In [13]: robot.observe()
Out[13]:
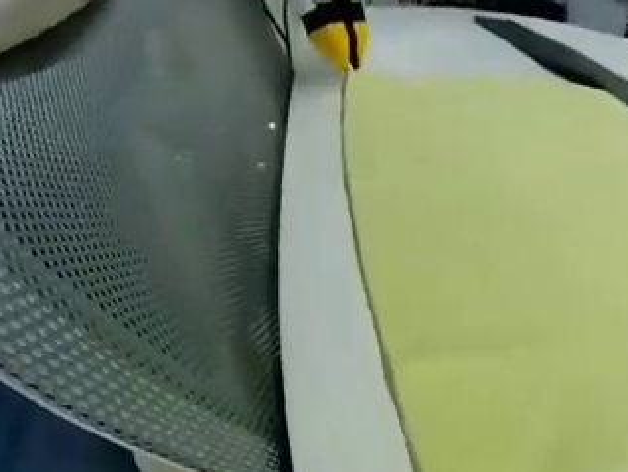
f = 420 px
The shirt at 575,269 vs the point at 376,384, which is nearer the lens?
The point at 376,384.
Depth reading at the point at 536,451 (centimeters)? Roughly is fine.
About 12 centimetres.
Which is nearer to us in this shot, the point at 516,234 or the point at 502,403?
The point at 502,403.
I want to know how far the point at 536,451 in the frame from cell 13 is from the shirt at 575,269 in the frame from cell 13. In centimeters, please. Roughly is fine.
About 10 centimetres.
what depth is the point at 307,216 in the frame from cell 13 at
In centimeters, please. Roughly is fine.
About 24 centimetres.
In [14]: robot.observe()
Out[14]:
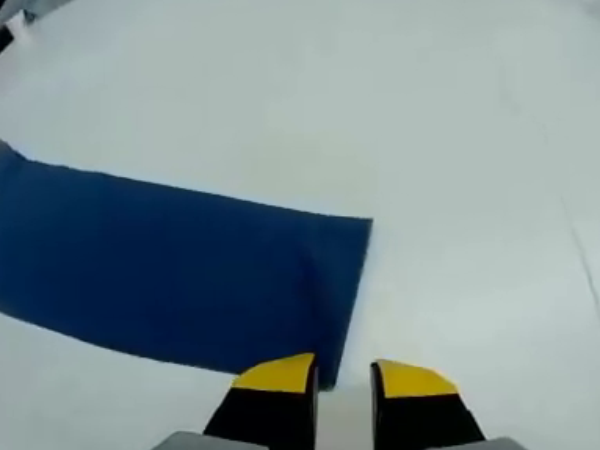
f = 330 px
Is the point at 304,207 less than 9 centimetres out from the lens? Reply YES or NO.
NO.
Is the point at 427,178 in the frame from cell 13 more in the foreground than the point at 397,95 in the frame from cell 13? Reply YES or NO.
YES.
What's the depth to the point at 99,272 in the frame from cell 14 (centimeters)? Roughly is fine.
About 18 centimetres.
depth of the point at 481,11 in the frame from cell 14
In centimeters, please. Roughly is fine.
About 31 centimetres.
